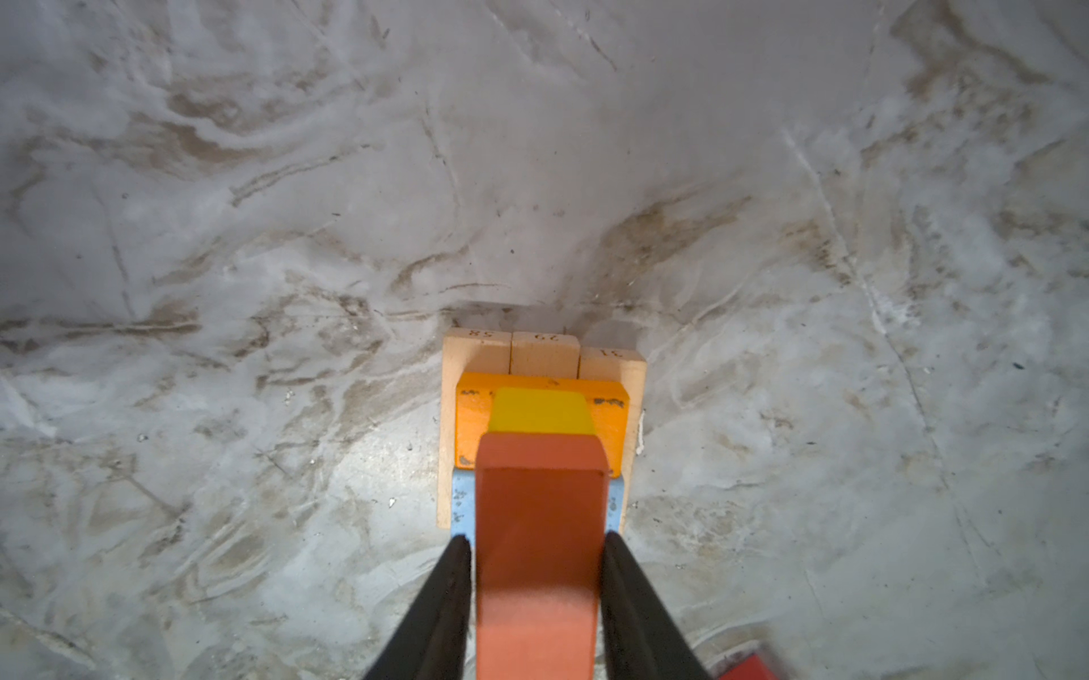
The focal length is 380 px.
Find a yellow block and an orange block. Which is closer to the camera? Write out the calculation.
Yellow block: at (546, 412), depth ≈ 10.7 cm
Orange block: at (542, 475), depth ≈ 8.2 cm
Comparison: 8.2 < 10.7
Closer: orange block
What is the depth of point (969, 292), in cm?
15.0
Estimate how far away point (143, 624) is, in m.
0.178
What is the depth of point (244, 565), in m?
0.172
